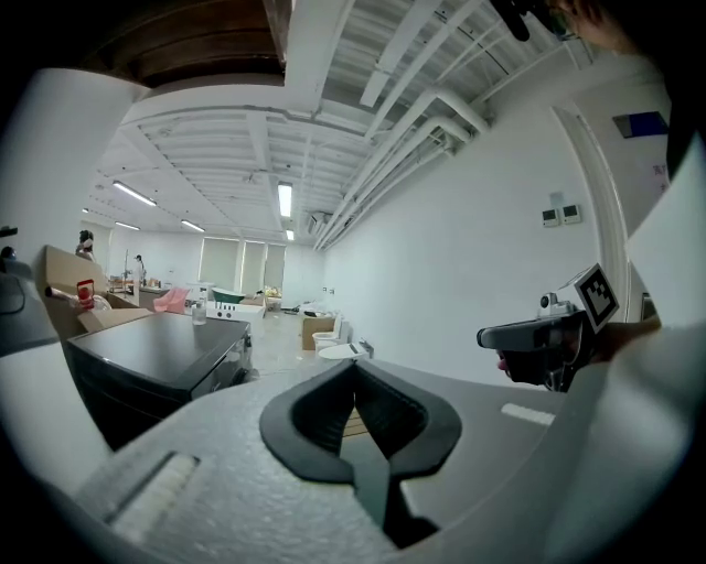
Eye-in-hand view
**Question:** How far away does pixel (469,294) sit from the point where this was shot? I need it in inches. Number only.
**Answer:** 40.0

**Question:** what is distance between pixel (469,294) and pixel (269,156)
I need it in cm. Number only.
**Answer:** 262.5

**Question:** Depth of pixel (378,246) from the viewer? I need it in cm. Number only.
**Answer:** 228.7

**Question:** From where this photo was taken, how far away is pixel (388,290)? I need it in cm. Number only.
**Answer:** 197.8

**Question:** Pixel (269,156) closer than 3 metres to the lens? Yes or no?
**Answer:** yes

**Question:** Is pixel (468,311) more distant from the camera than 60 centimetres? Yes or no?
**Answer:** yes

